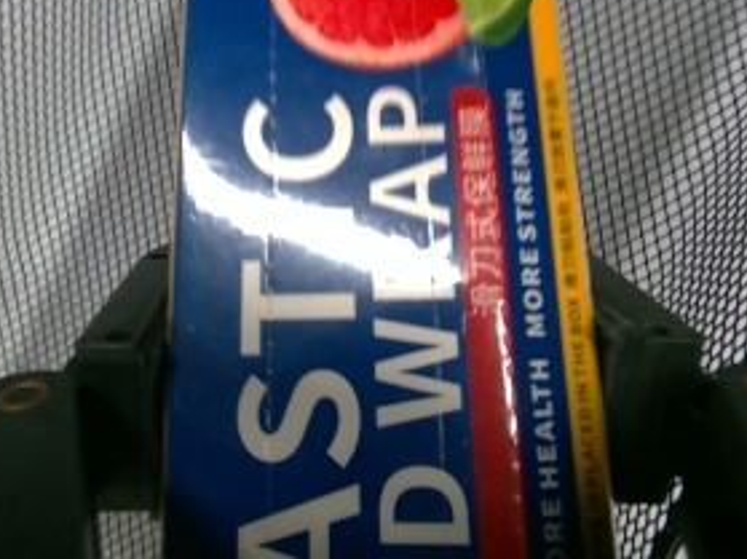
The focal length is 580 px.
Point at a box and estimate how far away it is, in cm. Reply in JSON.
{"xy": [386, 421], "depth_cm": 7.1}
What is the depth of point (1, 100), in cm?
19.6
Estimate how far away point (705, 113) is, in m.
0.163
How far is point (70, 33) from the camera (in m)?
0.193
